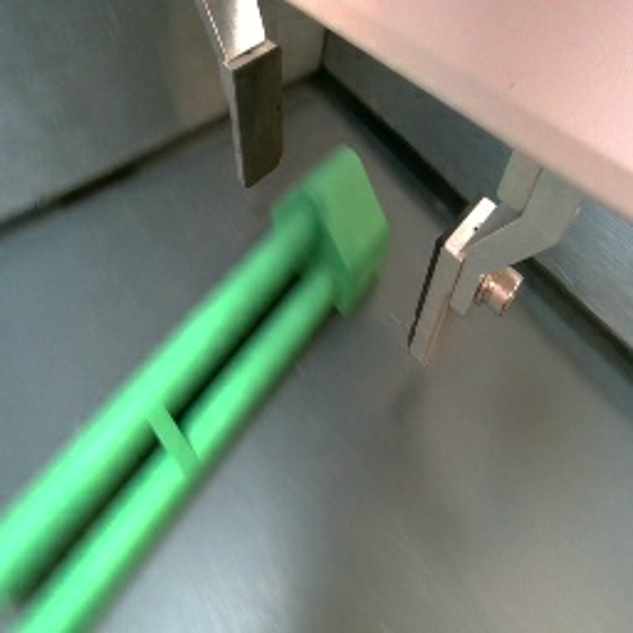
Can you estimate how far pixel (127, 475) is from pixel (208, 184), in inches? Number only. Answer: 4.5
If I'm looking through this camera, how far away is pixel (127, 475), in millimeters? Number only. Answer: 114
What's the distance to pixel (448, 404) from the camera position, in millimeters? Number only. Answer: 141
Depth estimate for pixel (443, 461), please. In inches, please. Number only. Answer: 5.2
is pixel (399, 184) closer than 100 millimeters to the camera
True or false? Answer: False
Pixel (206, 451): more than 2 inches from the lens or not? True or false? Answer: True
